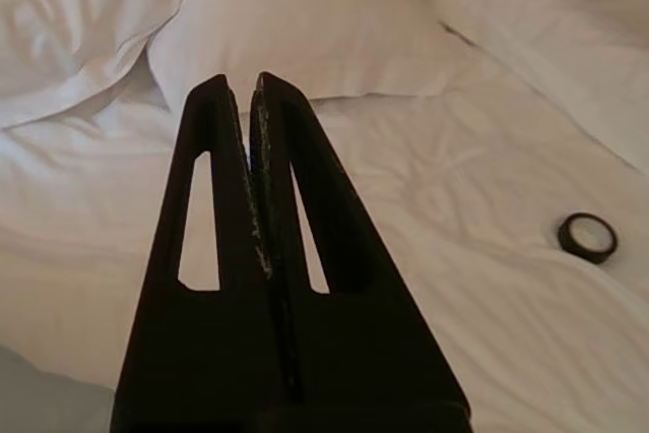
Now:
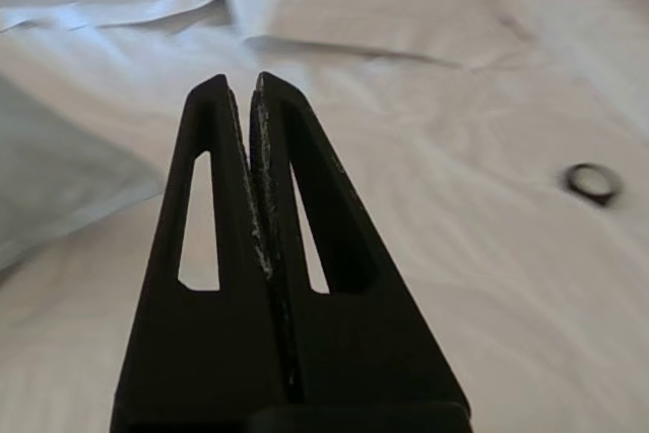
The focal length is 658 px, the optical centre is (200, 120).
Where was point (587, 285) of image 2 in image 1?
[623, 383]
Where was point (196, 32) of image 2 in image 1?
[119, 110]
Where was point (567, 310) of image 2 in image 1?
[612, 426]
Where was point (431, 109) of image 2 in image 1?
[400, 167]
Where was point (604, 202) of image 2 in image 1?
[605, 259]
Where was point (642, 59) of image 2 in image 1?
[602, 68]
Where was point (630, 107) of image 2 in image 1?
[598, 122]
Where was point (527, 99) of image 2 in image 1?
[492, 127]
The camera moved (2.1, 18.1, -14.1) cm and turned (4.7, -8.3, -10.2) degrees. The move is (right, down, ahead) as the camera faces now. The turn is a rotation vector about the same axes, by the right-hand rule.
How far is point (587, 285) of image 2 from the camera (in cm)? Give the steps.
Match in image 1: (623, 383)
Lens distortion: too large to triangulate
Depth by eye ≈ 62.6 cm
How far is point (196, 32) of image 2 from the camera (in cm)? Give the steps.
Match in image 1: (119, 110)
Lens distortion: small
With the camera's turn undone = (119, 110) rotated by (-4.7, 8.3, 10.2) degrees = (212, 158)
Shift in y = 158 − 32 = 126 px
Pixels from centre = 158 − 120 = 38 px
Depth = (focal length × move down − pixels from centre × move ahead) / shift = (658 × 18.1 − 38 × (-14.1)) / 126 = (11909.8 − (-535.8)) / 126 = 12445.6 / 126 = 98.8 cm
